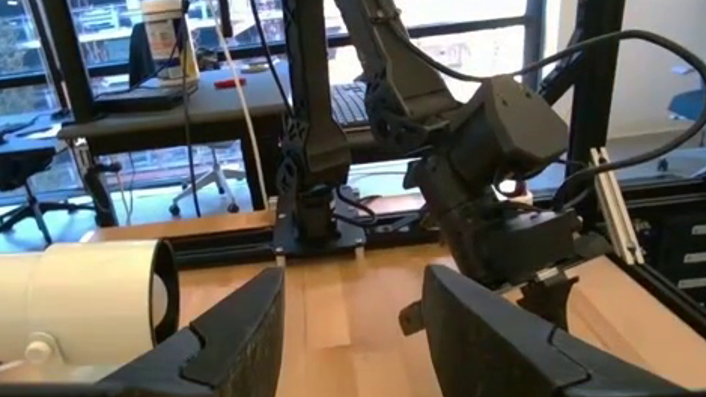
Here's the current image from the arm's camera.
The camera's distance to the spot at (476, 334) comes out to nine centimetres.
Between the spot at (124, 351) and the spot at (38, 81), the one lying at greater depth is the spot at (38, 81).
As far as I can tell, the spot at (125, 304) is thirty-six centimetres from the camera.
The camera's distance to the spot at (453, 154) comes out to forty centimetres.
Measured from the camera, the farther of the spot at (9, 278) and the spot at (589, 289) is the spot at (589, 289).
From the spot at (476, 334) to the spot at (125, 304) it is thirty-four centimetres.
